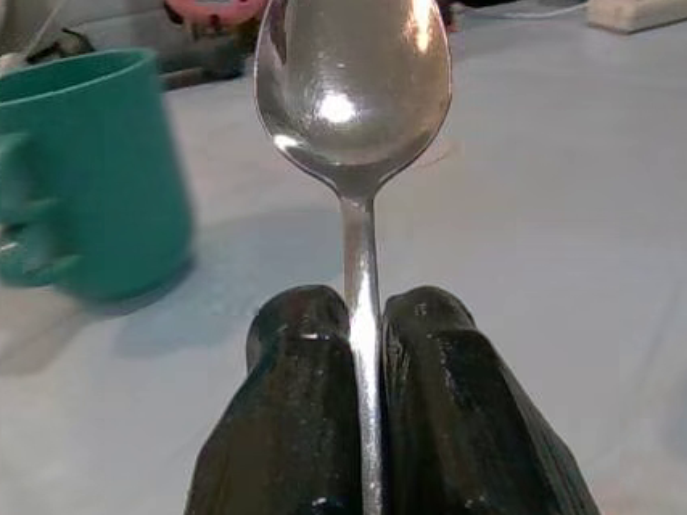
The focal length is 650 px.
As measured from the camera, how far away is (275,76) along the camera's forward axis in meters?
0.13

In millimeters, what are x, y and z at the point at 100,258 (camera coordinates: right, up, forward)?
(-99, 0, 260)

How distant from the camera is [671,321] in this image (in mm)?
229

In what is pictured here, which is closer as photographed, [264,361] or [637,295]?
[264,361]

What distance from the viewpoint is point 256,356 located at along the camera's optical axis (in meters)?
0.08

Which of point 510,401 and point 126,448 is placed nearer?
point 510,401

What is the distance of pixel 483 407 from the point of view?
6.6 centimetres

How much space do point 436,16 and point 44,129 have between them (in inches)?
6.18

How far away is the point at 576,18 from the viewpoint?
637 millimetres

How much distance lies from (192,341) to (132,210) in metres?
0.06

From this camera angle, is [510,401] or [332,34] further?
[332,34]

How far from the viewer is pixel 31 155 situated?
9.02 inches

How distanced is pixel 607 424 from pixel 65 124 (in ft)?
0.67

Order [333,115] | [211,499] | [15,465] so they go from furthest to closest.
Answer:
[15,465] → [333,115] → [211,499]

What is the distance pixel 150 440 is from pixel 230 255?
119 millimetres

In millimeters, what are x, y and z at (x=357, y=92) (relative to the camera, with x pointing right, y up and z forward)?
(3, 32, 126)

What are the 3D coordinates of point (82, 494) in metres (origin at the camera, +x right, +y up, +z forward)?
(-0.079, -0.072, 0.191)

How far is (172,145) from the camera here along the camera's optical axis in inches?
10.57

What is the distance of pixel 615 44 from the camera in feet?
1.80

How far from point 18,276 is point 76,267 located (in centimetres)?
2.9

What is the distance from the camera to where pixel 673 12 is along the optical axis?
570 mm

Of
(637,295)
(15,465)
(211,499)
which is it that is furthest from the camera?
(637,295)
